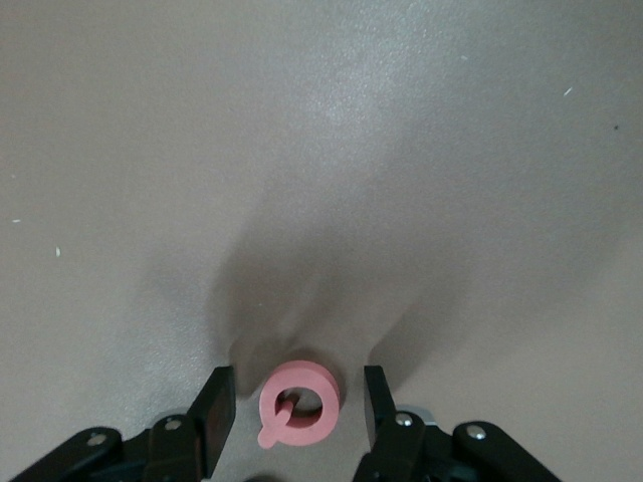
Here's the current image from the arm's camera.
How far off is the spot at <335, 155> from whoever took this picture? Round it.
0.15m
Report the depth value at the pink letter near <298, 407>. Round it.
0.16m
Looking at this photo, what's the depth of the spot at <70, 64>? Round it.
0.15m
How far from the spot at <210, 256> is the pink letter near <298, 407>? Round it.
0.07m
distance from the spot at <518, 250> to the spot at <70, 64>? Round it.
0.19m
Checking: how far is the spot at <210, 256> from my camera right now? Round it.
0.15m
